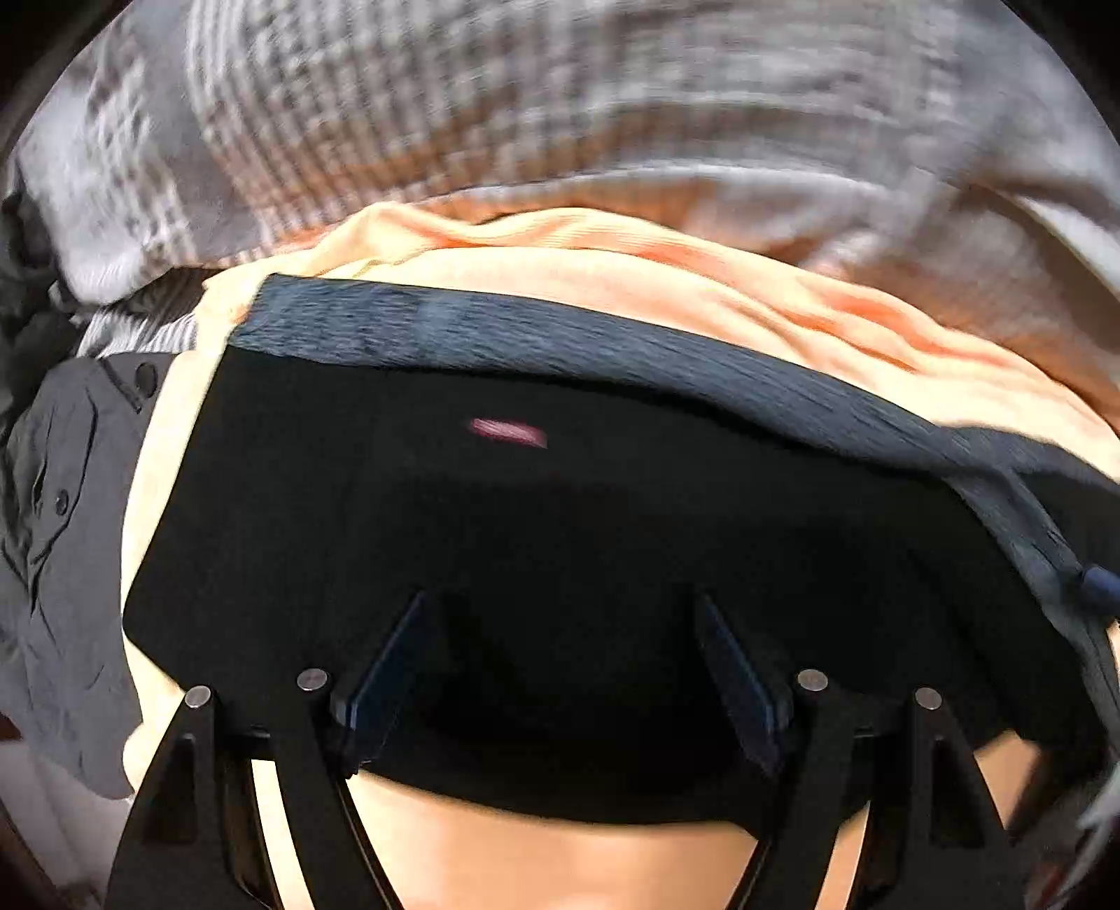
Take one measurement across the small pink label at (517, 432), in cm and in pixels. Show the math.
Real size: about 2.8 cm
Opposite edges: (469, 425), (545, 437)
Size in the image = sqrt((545 - 469)^2 + (437 - 425)^2) = 77 px
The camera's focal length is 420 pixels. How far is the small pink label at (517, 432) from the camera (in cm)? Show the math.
Distance from the camera = focal length * real size / size in the image = 420 * 2.8 / 77 = 15.3 cm
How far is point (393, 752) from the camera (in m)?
0.107
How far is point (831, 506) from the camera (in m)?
0.140
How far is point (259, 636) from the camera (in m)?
0.115
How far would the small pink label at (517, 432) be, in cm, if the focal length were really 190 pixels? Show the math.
Distance from the camera = focal length * real size / size in the image = 190 * 2.8 / 77 = 6.9 cm
